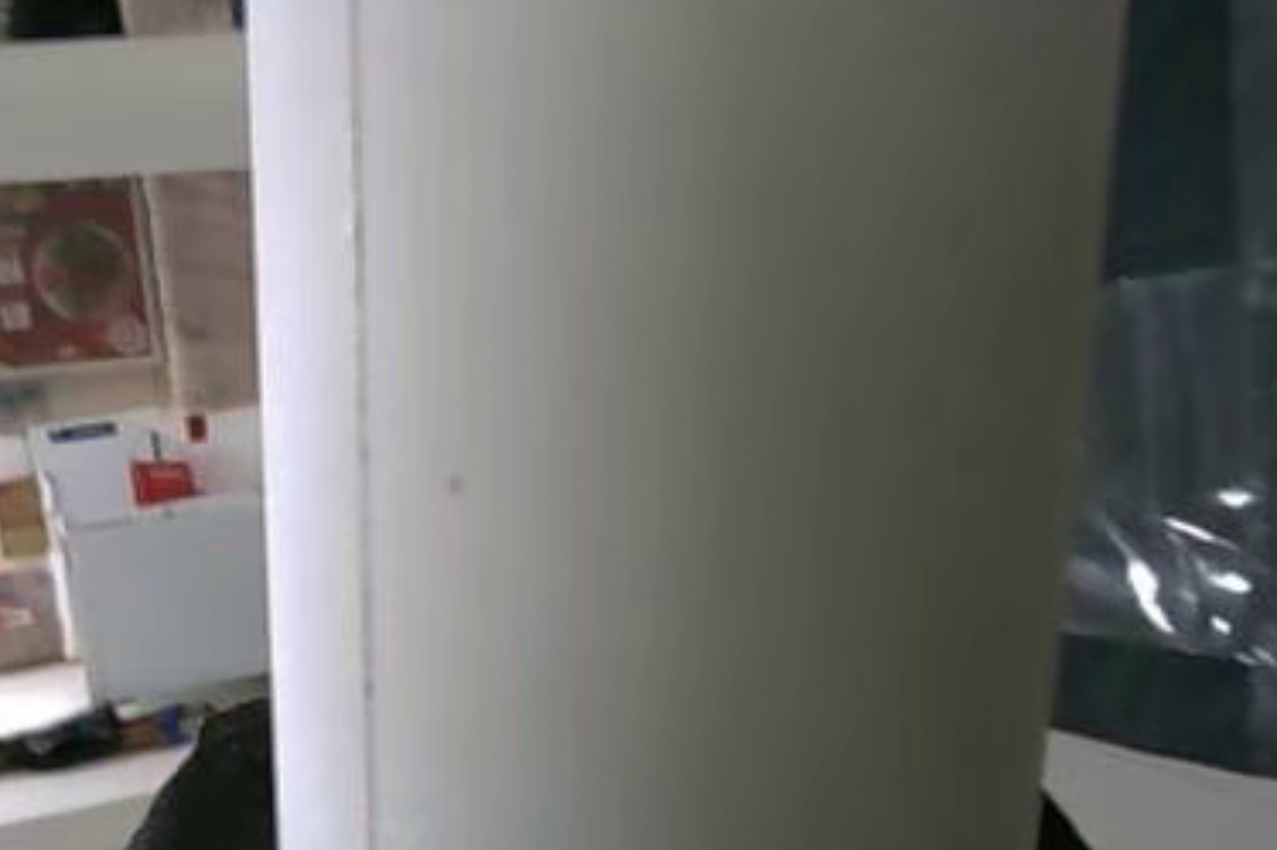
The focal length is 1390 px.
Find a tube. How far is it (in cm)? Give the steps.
Location: (691, 575)
Edges: (271, 607), (1053, 607)
Span in pixels = 1053 − 271 = 782 px
Real span ≈ 3.3 cm
Depth = focal length × real span / span in pixels = 1390 × 3.3 / 782 = 5.9 cm
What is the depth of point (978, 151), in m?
0.05
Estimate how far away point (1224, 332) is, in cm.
21.2
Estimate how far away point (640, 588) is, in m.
0.05
